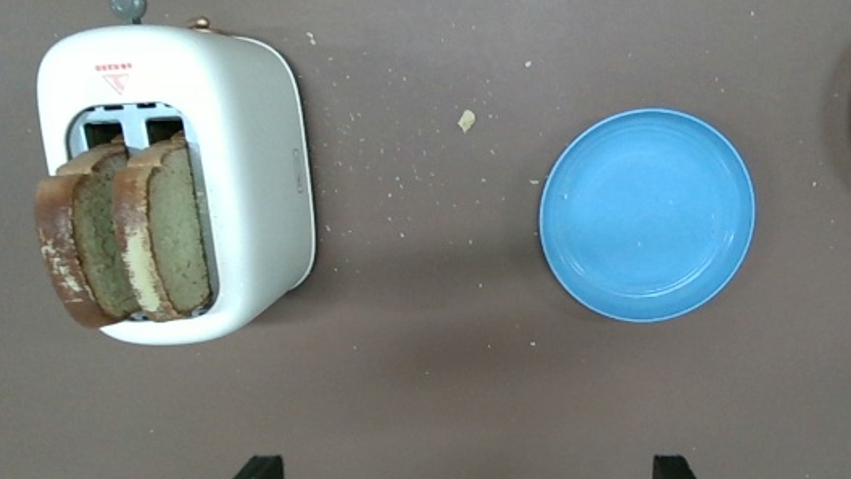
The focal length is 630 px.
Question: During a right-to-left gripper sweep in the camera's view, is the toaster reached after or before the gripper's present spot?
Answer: after

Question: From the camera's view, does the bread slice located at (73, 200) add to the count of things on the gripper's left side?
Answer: yes

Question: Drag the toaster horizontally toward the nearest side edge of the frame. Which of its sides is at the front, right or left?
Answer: left

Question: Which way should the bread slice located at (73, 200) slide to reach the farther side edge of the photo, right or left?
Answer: right

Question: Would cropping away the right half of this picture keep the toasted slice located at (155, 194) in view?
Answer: yes

